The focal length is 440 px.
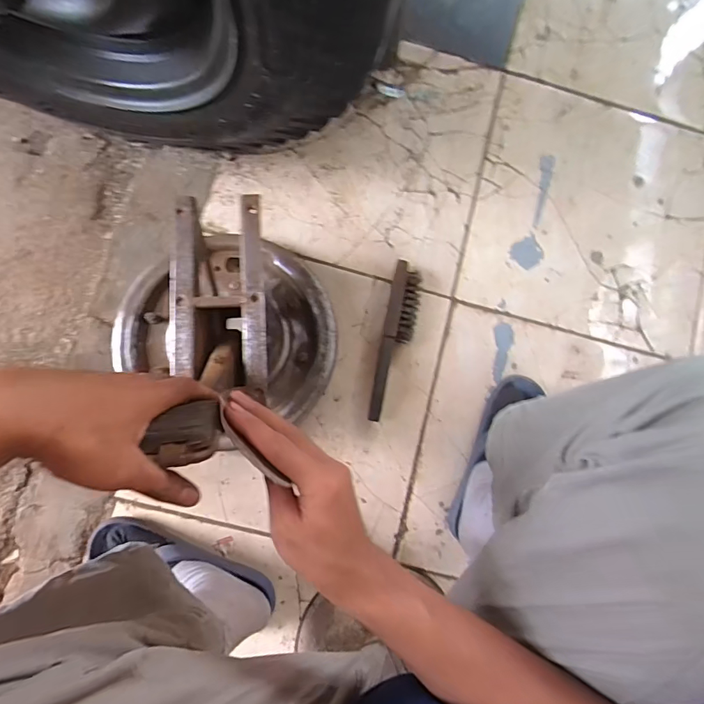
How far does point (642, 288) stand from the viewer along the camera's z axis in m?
0.685

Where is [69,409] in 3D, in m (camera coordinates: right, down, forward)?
(-0.149, 0.030, 0.233)

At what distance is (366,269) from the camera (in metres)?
0.674

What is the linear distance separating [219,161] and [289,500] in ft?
1.864

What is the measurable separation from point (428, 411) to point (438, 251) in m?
0.247

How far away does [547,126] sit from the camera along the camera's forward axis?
0.698 meters

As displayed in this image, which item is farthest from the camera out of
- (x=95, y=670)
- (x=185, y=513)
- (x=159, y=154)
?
(x=159, y=154)

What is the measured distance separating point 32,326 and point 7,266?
0.100 m

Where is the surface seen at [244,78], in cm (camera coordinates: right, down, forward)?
(-10.8, -27.5, 44.4)

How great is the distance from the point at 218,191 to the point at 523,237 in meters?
0.479

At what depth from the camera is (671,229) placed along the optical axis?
28.07 inches

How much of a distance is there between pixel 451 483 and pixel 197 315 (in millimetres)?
428

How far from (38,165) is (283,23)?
1.704 ft

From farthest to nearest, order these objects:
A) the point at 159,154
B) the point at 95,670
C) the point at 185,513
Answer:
1. the point at 159,154
2. the point at 185,513
3. the point at 95,670

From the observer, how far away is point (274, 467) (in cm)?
29.5

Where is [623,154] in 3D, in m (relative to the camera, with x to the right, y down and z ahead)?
(0.430, -0.313, 0.699)

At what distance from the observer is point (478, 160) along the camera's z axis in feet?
2.312

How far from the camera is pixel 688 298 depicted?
28.28 inches

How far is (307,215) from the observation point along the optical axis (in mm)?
680

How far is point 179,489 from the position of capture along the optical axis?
0.278 meters

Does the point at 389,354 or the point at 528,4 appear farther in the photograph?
the point at 528,4

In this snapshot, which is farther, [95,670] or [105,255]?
[105,255]

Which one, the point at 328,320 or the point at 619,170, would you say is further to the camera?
the point at 619,170
